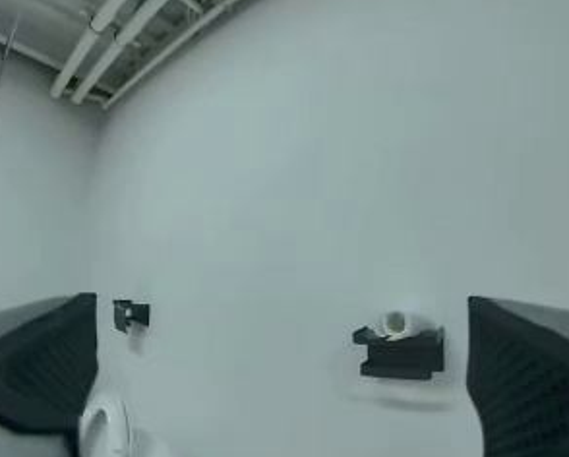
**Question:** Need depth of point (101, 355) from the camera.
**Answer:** Roughly 146.4 cm

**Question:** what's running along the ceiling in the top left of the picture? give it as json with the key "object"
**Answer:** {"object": "pipes"}

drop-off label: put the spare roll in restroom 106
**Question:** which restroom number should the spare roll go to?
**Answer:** restroom 106

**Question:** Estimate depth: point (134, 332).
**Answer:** Roughly 127.9 cm

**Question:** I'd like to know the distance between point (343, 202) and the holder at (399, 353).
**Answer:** Roughly 37.3 cm

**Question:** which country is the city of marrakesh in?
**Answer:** morocco

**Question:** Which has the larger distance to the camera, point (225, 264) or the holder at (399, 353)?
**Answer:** Point (225, 264)

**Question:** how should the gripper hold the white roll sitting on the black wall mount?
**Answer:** gently, without crushing it

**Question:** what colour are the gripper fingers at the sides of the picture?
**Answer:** the gripper fingers are black.

